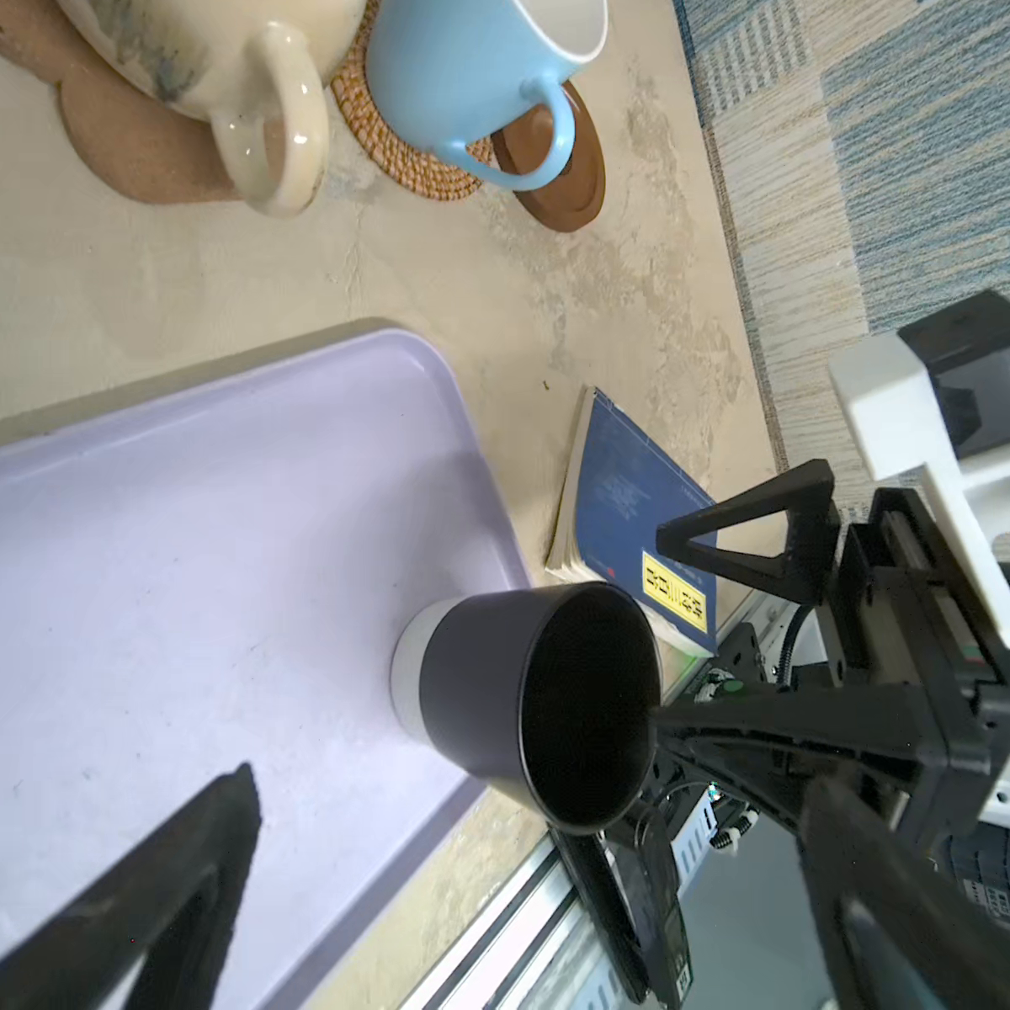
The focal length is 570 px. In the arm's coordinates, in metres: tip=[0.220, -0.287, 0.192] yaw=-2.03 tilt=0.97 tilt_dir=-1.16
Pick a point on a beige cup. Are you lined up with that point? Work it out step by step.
Beige cup: at (206, 43)
Where the gripper would land if lowered straight down: (206, 706)
Gap right in the image ≈ -0.043 m
Gap up in the image ≈ 0.195 m
Image right, in the arm's axes = (cos(yaw), sin(yaw)) = (cos(-2.03), sin(-2.03)) = (-0.443, -0.896)
Image up, in the arm's axes = (-sin(yaw), cos(yaw)) = (0.896, -0.443)
Move = gap right * image right + gap up * image up = -0.043 * (-0.443, -0.896) + 0.195 * (0.896, -0.443) = (0.194, -0.048) m
New position = tip + move = (0.220, -0.287) + (0.194, -0.048) = (0.414, -0.335) m
Distance to move = sqrt(0.194^2 + (-0.048)^2) = 0.200 m
Lined up (within 0.02 m)? 0.200 >= 0.02, so no
